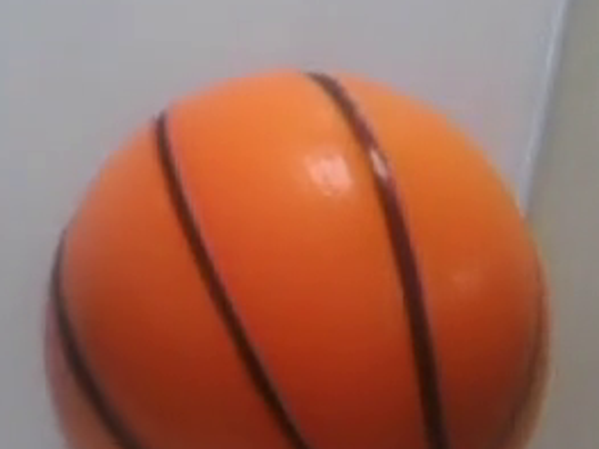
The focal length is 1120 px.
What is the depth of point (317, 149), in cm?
11.4
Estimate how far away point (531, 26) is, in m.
0.169
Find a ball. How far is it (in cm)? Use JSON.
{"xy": [294, 331], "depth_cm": 10.5}
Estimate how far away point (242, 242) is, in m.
0.108
